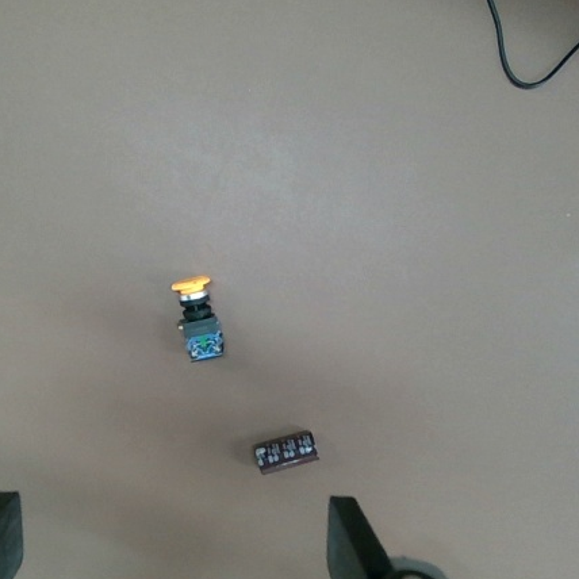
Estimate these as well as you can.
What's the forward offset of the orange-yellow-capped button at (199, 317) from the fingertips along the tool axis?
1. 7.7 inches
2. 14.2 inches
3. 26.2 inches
2. 14.2 inches
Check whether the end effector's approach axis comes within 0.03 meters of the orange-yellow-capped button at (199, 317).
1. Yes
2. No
1. Yes
